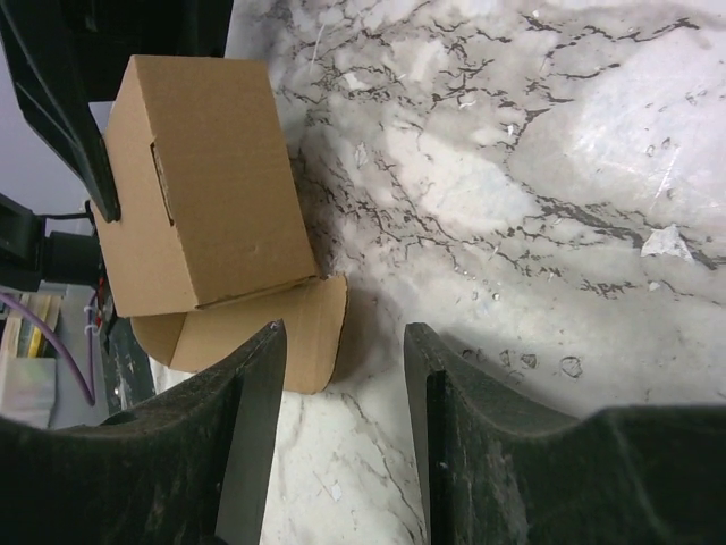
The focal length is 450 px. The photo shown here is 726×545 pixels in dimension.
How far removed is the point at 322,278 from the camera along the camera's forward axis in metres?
0.204

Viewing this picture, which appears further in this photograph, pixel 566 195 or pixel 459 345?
pixel 459 345

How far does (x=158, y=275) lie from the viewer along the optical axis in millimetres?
192

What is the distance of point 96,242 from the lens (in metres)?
0.540

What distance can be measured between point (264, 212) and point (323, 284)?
37 mm

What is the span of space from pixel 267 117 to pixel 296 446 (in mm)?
146

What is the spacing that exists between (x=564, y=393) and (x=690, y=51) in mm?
87

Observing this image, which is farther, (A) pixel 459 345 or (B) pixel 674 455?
(A) pixel 459 345

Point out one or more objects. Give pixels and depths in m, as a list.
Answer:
- box [204, 182]: 0.162 m

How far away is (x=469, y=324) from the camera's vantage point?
142 millimetres

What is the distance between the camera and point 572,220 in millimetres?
120

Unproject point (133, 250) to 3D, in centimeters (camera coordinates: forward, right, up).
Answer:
(22.3, -11.6, 1.2)

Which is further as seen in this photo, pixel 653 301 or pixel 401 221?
pixel 401 221

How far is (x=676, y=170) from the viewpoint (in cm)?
10.2

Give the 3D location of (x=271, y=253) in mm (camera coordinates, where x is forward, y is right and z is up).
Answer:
(175, -37, 8)

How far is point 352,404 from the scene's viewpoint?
18.1 cm

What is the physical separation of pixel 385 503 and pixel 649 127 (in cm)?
14.4

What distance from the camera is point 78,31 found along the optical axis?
0.219m
